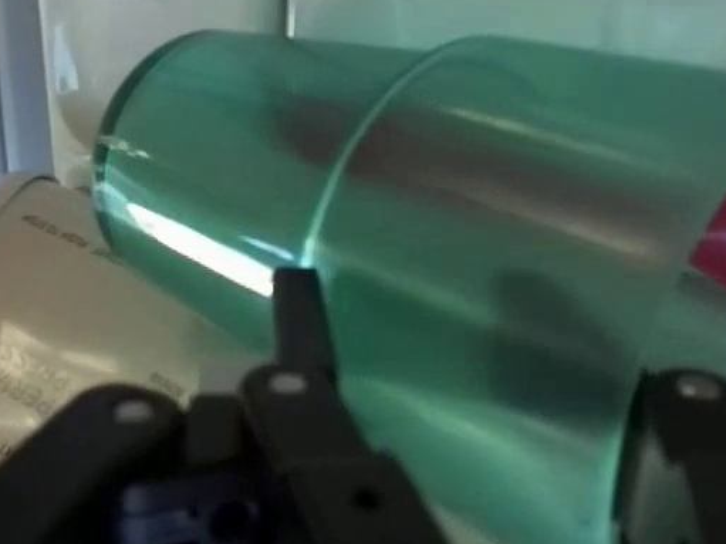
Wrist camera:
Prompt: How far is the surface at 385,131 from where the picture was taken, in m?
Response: 0.166 m

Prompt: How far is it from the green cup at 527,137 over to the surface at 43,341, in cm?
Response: 15.7 cm

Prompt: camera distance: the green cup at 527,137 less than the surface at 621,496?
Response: no

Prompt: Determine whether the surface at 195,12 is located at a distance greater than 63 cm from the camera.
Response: no

